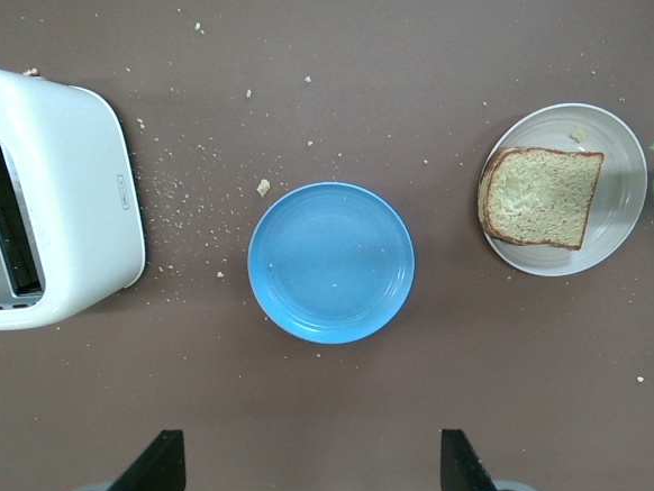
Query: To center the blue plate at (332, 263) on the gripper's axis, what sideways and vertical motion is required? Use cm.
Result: Left: 0.3 cm, then up: 4.3 cm
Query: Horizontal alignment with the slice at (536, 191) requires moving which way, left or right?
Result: Right
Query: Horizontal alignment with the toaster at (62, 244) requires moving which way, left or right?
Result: Left
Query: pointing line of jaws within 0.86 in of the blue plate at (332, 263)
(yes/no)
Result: No
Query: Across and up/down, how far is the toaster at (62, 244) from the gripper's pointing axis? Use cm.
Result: Left: 23.2 cm, then up: 7.0 cm
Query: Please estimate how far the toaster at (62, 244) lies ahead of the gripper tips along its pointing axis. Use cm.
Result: About 21.5 cm
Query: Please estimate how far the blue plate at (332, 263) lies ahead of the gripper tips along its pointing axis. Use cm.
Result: About 37.7 cm
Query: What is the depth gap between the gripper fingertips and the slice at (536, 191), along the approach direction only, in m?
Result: About 0.335 m
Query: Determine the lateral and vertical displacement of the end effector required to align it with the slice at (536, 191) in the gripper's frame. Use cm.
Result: Right: 22.8 cm, then up: 12.7 cm
